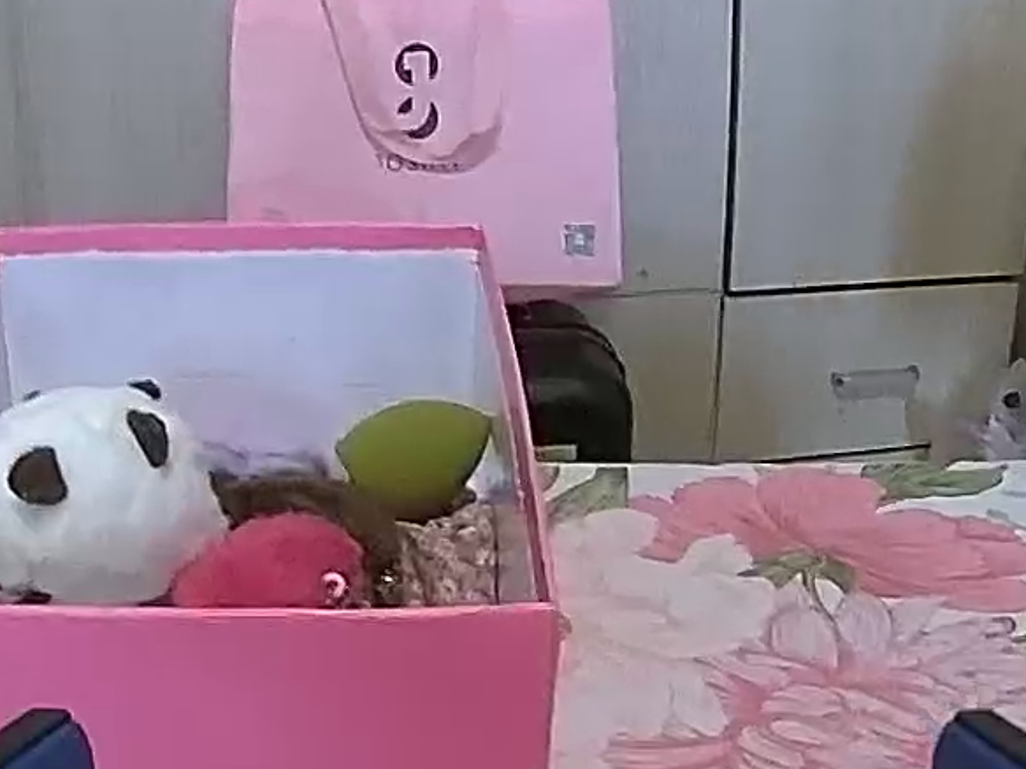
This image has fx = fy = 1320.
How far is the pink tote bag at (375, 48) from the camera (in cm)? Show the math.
Actual size ≈ 30.7 cm
Endpoints: (233, 45), (612, 53)
Size in pixels = √((612 − 233)² + (53 − 45)²) = 379 px
Depth = focal length × actual size ÷ size in pixels = 1320 × 30.7 ÷ 379 = 106.9 cm
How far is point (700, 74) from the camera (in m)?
1.16
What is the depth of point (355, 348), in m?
0.52
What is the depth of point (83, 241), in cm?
50.3
